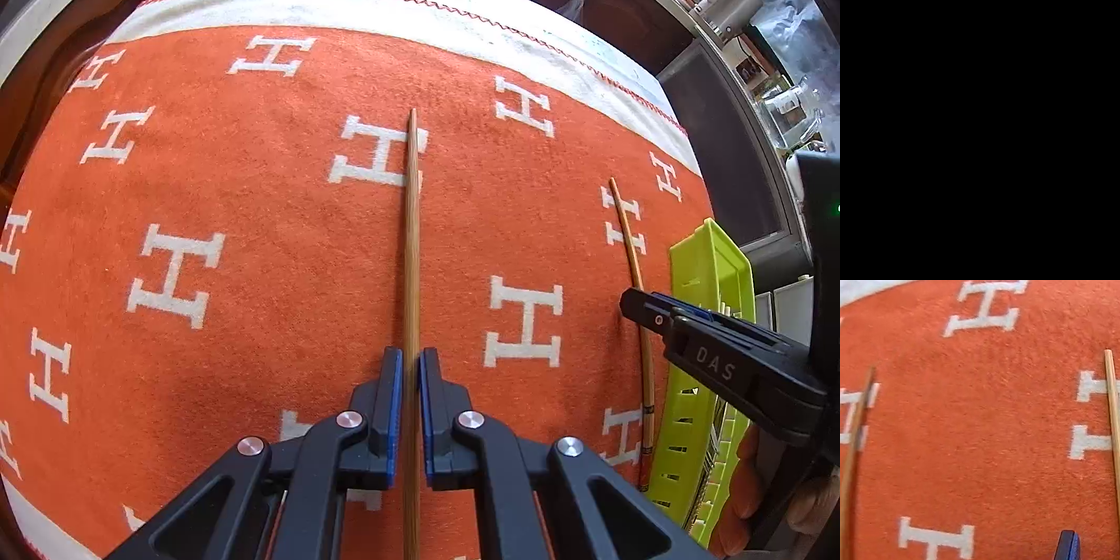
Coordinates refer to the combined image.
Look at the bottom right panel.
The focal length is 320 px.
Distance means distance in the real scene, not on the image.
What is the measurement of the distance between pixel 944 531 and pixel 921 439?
4.8 cm

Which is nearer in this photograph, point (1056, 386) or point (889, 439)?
point (1056, 386)

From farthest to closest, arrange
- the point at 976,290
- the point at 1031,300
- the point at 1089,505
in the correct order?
the point at 976,290 → the point at 1031,300 → the point at 1089,505

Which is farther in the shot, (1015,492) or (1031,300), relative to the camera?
(1031,300)

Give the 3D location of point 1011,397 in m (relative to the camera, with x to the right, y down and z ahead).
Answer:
(0.015, -0.010, 0.150)

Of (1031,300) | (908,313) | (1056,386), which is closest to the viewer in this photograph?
(1056,386)

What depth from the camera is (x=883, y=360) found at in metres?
0.20

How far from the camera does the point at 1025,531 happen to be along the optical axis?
126 mm

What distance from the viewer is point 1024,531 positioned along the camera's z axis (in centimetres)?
12.6

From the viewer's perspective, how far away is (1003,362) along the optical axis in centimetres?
15.9

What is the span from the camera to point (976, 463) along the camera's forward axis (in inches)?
5.76

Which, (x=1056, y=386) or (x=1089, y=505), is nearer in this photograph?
(x=1089, y=505)

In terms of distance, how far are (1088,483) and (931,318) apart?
5.49 inches

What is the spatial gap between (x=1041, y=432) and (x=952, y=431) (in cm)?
4.6

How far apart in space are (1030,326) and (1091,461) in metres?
0.08

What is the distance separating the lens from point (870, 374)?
0.669ft

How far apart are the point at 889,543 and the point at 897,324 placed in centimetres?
13.6

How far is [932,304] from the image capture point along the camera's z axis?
0.660ft

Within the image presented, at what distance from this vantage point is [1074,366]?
0.14m

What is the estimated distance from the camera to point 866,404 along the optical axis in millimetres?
196

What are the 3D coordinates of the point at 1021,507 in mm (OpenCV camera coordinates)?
(17, 36, 130)

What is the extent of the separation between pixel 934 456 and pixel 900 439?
2.7 cm

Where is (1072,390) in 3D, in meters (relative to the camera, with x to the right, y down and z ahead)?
(0.040, -0.013, 0.138)
